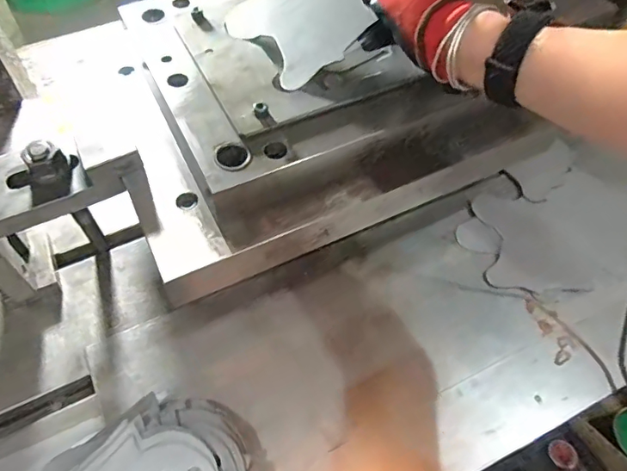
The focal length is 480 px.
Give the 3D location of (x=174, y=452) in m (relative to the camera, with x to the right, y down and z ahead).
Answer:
(-0.105, 0.162, 0.361)

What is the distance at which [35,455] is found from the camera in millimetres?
437

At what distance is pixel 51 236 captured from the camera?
572 millimetres

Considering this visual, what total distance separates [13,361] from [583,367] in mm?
593

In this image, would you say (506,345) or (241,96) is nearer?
(241,96)

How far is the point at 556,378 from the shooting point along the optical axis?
514 millimetres

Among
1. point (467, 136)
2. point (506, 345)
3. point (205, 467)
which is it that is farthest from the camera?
point (506, 345)

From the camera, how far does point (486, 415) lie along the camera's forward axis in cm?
49.4

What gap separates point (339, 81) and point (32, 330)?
0.416 m

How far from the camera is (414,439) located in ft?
1.569

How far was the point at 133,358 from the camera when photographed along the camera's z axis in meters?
0.496

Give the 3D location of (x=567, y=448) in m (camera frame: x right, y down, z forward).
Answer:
(0.272, 0.229, 0.546)

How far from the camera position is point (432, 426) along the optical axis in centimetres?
48.5

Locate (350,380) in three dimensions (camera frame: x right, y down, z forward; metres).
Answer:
(0.037, 0.148, 0.503)

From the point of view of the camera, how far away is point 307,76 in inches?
17.37

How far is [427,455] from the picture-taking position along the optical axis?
1.547ft

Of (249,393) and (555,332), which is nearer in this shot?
(249,393)

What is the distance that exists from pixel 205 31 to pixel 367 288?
325 millimetres

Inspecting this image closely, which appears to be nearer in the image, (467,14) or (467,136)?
(467,14)

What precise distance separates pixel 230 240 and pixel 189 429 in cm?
15.5

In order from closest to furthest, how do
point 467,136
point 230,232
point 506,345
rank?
point 230,232 → point 467,136 → point 506,345

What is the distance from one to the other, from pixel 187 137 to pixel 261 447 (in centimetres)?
29.8

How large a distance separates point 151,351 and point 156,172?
0.620 ft
